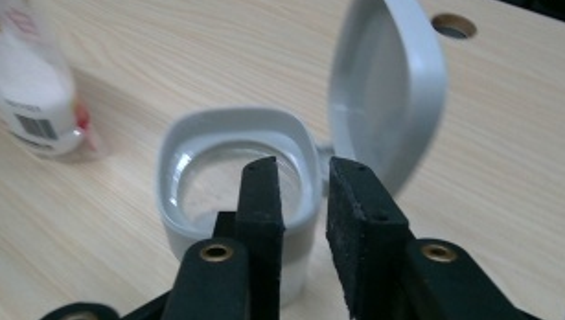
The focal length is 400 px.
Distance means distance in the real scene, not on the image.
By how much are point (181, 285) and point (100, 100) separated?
0.328m

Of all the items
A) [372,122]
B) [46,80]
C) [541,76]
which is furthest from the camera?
[541,76]

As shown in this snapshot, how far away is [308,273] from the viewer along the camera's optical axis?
261 millimetres

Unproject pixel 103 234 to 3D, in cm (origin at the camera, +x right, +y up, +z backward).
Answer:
(-12.3, -5.1, -26.9)

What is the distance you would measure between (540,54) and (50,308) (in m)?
0.488

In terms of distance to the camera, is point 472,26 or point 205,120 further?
point 472,26

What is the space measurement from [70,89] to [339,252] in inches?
9.39

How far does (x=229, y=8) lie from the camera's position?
0.444m

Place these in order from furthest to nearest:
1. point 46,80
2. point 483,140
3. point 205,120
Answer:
point 483,140, point 46,80, point 205,120

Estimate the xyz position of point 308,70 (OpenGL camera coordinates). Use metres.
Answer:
(0.024, 0.085, -0.385)

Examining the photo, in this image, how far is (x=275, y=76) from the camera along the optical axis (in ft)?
1.240

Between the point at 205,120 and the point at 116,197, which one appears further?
the point at 116,197

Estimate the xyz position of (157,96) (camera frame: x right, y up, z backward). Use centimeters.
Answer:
(-11.2, 5.6, -35.3)

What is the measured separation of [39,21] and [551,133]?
15.63 inches

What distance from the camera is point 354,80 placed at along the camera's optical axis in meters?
0.181

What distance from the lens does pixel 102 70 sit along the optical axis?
371 mm

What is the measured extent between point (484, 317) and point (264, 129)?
0.533 feet

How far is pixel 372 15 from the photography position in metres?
0.159

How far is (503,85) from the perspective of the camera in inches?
15.25

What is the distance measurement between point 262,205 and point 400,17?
81 mm

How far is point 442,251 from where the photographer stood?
2.87 inches

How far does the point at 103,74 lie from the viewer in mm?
367

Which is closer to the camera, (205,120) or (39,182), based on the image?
(205,120)
